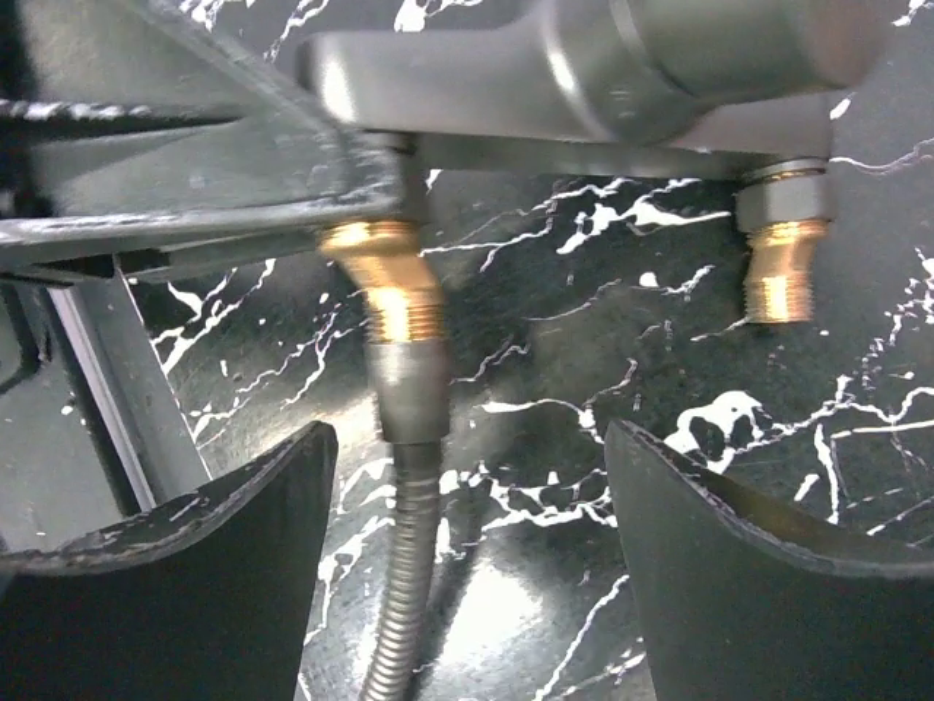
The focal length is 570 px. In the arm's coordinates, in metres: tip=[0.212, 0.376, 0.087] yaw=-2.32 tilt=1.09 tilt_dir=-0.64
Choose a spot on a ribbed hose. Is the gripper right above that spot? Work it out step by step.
Ribbed hose: pixel (416, 460)
Where the gripper would land: (509, 445)
Offset right in the picture ~ -0.012 m
Offset up in the picture ~ -0.007 m
Picture right, in the arm's axes = (cos(yaw), sin(yaw)) = (cos(-2.32), sin(-2.32)) = (-0.681, -0.732)
Picture up, in the arm's axes = (-sin(yaw), cos(yaw)) = (0.732, -0.681)
Move = offset right * picture right + offset up * picture up = -0.012 * (-0.681, -0.732) + (-0.007) * (0.732, -0.681) = (0.003, 0.014) m
New position = tip + move = (0.212, 0.376) + (0.003, 0.014) = (0.215, 0.390) m
Length of the move = sqrt(0.003**2 + 0.014**2) = 0.014 m
Lined up (within 0.02 m)? 0.014 < 0.02, so yes
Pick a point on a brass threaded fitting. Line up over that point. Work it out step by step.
Brass threaded fitting: pixel (782, 247)
Where the gripper would land: (509, 445)
Offset right in the picture ~ 0.096 m
Offset up in the picture ~ 0.061 m
Picture right, in the arm's axes = (cos(yaw), sin(yaw)) = (cos(-2.32), sin(-2.32)) = (-0.681, -0.732)
Picture up, in the arm's axes = (-sin(yaw), cos(yaw)) = (0.732, -0.681)
Move = offset right * picture right + offset up * picture up = 0.096 * (-0.681, -0.732) + 0.061 * (0.732, -0.681) = (-0.021, -0.112) m
New position = tip + move = (0.212, 0.376) + (-0.021, -0.112) = (0.191, 0.264) m
Length of the move = sqrt((-0.021)**2 + (-0.112)**2) = 0.114 m
Lined up to begin with (within 0.02 m)? 0.114 >= 0.02, so no
